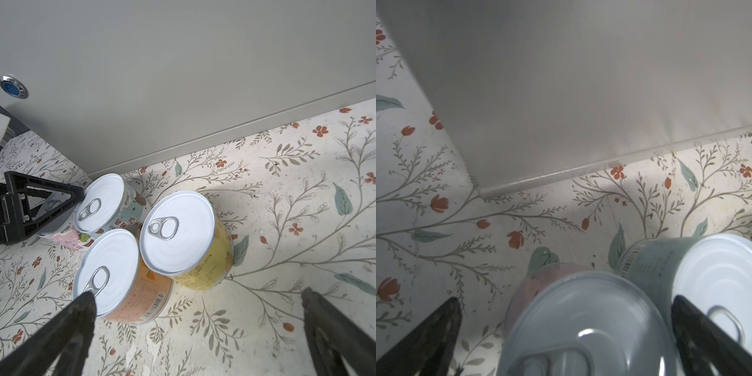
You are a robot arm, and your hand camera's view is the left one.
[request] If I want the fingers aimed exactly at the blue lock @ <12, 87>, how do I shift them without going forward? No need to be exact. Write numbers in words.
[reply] Twenty-two centimetres left and seven centimetres up
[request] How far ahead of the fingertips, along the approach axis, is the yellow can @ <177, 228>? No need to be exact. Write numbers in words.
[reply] Nine centimetres
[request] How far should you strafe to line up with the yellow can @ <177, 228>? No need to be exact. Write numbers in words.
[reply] Two centimetres left
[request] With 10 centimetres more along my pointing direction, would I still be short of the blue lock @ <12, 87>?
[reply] Yes
